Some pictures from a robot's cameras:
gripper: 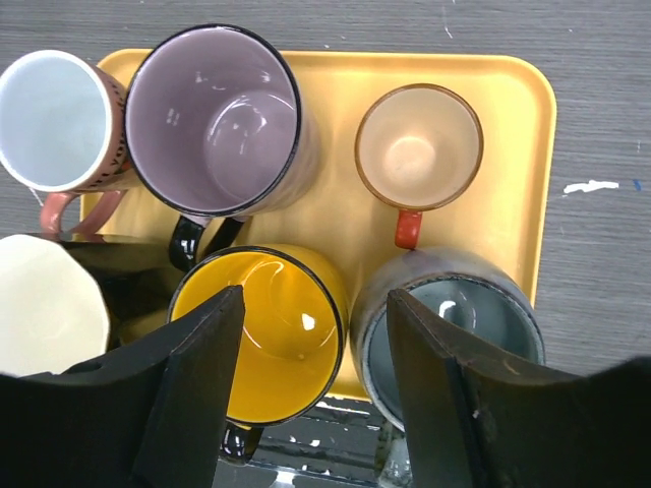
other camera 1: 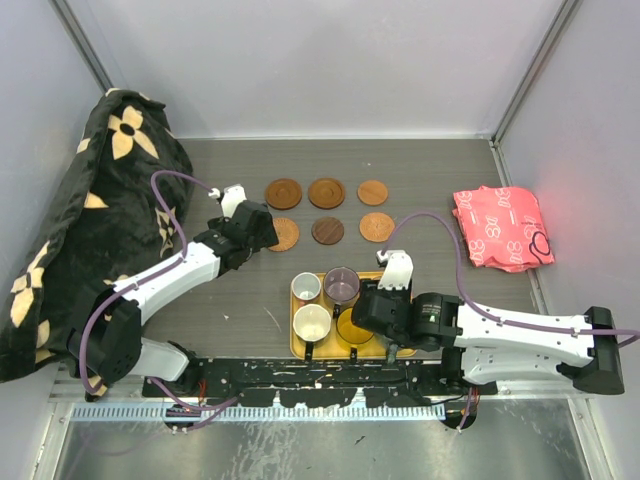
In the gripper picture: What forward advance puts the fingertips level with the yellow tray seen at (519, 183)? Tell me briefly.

Approx. 10.8 cm.

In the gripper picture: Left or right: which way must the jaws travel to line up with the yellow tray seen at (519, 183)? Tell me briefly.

Right, I think.

